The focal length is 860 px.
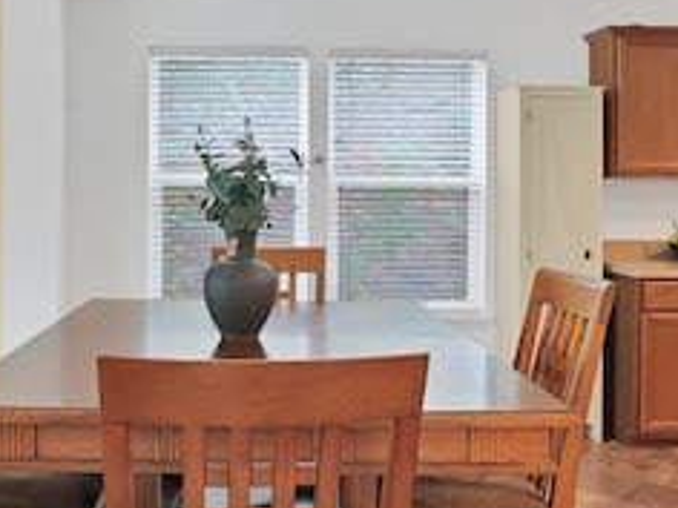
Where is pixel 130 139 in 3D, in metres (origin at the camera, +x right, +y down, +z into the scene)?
(-1.15, -0.63, 4.58)

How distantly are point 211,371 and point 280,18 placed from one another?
380 cm

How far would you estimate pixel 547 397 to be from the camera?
5.71ft

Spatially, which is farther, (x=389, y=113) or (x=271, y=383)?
(x=389, y=113)

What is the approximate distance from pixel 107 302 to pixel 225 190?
0.98 m

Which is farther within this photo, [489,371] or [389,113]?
[389,113]

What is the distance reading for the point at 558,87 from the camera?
444 cm

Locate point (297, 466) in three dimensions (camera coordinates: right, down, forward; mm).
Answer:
(-66, 305, 1265)

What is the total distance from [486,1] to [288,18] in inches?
43.5

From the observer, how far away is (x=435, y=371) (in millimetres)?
1904

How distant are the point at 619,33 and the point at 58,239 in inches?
121

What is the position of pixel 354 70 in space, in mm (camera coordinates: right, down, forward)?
(71, -1021, 4723)

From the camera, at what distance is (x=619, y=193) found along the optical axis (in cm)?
494

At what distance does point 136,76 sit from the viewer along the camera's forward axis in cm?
455

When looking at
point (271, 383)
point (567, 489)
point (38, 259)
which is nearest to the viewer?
point (271, 383)

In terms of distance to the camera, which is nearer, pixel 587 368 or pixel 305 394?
pixel 305 394

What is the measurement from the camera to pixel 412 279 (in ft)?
16.0

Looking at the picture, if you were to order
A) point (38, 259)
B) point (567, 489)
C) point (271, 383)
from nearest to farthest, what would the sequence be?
1. point (271, 383)
2. point (567, 489)
3. point (38, 259)

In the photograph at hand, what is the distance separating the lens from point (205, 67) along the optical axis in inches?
181

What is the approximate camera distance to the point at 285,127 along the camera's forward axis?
15.3 feet

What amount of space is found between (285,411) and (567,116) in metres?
3.61

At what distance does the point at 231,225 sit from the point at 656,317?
114 inches

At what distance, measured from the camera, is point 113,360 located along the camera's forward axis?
1.12 meters
